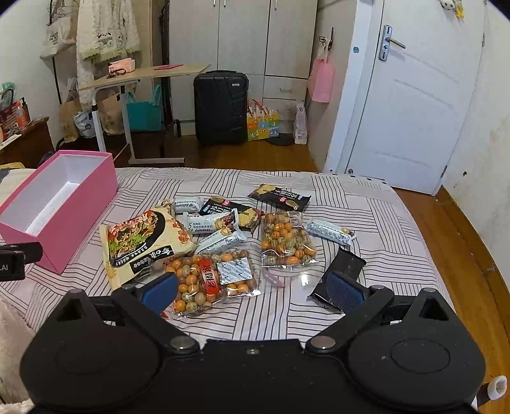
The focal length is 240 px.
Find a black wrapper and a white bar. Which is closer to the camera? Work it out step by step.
Black wrapper: pixel (345, 264), depth ≈ 39.1 cm
White bar: pixel (329, 231), depth ≈ 43.7 cm
Comparison: 39.1 < 43.7
Closer: black wrapper
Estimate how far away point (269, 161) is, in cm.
159.7
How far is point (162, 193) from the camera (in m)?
0.55
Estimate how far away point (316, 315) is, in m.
0.34
